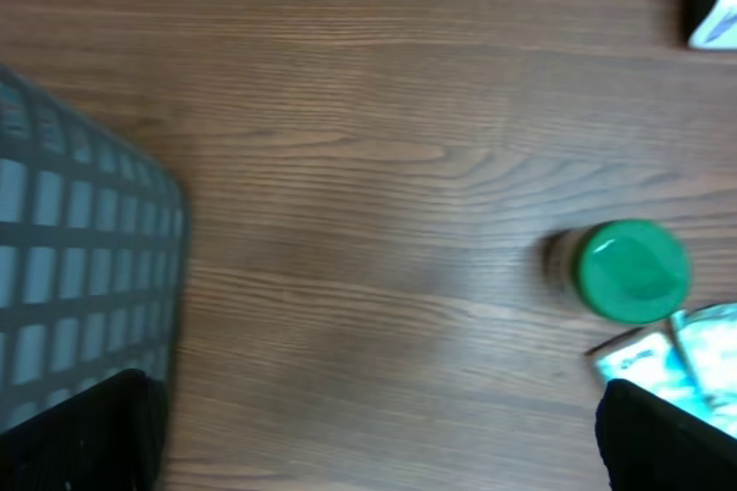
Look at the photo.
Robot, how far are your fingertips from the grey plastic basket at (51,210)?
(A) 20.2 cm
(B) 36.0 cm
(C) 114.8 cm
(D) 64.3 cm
A
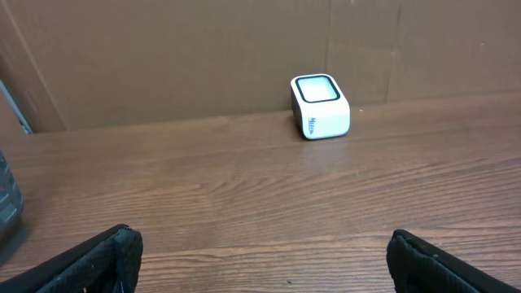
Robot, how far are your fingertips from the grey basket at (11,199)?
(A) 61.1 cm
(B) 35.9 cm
B
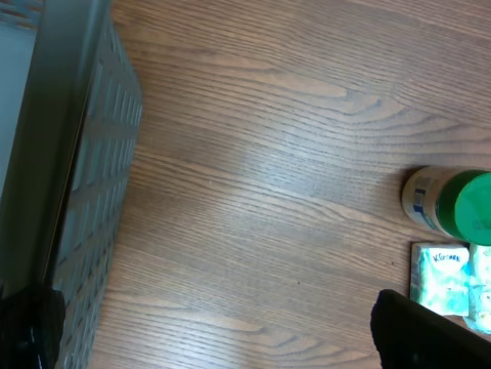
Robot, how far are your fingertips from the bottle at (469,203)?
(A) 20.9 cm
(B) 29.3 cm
B
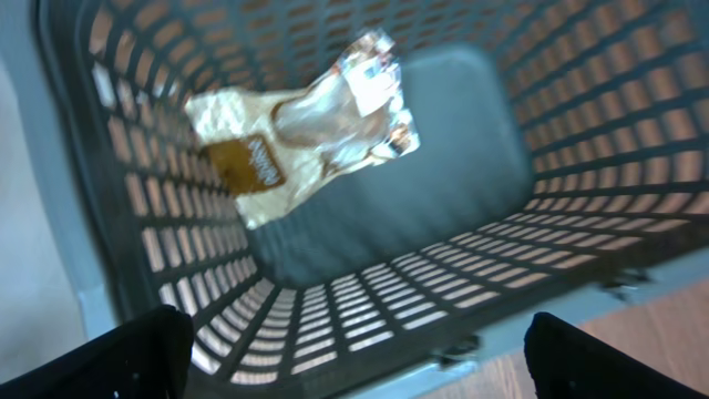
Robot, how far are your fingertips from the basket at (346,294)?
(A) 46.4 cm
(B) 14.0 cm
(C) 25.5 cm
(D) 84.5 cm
C
